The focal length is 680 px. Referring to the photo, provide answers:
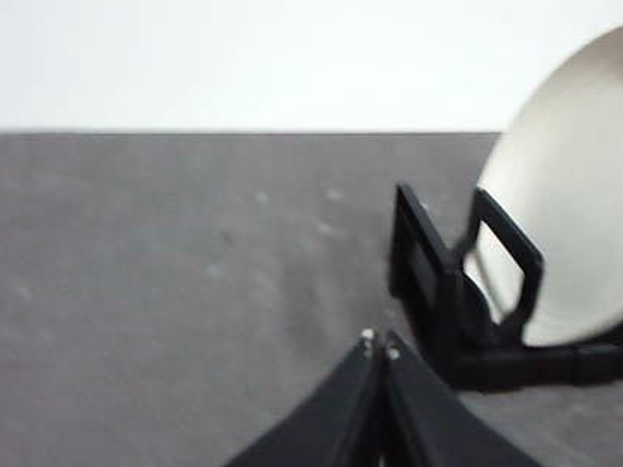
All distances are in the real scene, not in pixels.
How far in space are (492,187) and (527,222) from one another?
1.53 inches

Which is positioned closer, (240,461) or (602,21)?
(240,461)

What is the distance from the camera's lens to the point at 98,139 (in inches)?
29.94

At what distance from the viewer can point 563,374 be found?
37.6 centimetres

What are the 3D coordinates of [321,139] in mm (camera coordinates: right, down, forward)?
(11, -108, 784)

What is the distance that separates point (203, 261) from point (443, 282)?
0.721 feet

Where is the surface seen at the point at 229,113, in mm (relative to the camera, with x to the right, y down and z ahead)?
(-94, -139, 800)

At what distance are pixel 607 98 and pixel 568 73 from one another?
3.8cm

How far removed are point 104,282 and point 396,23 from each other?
1.532 feet

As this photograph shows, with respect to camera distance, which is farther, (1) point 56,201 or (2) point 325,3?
(2) point 325,3

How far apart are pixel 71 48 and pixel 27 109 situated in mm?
83

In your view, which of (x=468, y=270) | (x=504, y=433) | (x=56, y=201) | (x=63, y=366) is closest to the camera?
(x=504, y=433)

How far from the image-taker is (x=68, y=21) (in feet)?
2.430

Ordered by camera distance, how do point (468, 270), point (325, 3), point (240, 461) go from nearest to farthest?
point (240, 461)
point (468, 270)
point (325, 3)

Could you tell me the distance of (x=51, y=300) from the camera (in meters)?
0.455

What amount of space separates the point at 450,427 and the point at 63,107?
2.503 feet

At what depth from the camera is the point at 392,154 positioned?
738 mm

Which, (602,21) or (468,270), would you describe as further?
(602,21)

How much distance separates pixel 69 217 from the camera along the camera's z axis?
1.876 feet

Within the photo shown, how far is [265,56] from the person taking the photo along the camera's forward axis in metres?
0.775

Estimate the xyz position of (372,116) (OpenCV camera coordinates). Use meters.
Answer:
(0.073, -0.141, 0.819)

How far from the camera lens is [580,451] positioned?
13.02 inches

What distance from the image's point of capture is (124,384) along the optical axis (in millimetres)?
377
